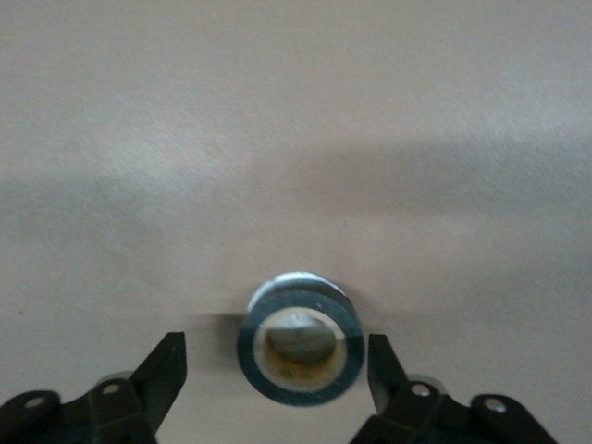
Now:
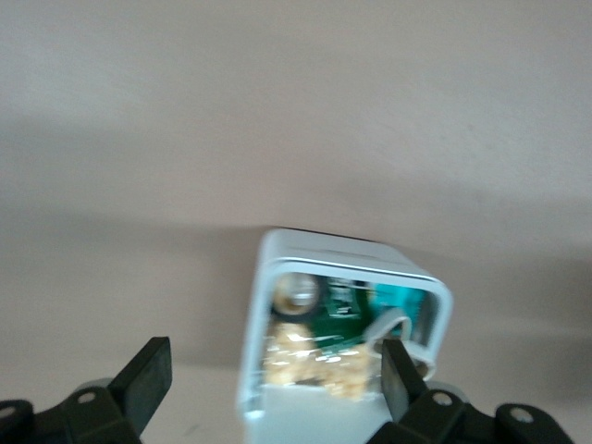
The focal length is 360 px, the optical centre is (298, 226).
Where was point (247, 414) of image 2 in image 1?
out of view
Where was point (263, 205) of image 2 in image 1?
out of view
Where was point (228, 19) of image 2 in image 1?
out of view
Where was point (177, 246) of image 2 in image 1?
out of view
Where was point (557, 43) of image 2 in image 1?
out of view
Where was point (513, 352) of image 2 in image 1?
out of view
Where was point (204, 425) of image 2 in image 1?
out of view
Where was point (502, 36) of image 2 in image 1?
out of view
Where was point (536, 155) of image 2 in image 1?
out of view
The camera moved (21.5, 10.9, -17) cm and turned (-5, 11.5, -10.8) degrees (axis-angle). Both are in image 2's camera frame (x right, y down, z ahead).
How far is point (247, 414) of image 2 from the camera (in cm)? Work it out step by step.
Match in image 1: out of view, so can't triangulate
Depth ~ 27.3 cm
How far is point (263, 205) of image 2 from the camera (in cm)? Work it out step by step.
Match in image 1: out of view, so can't triangulate
Depth ~ 36.6 cm
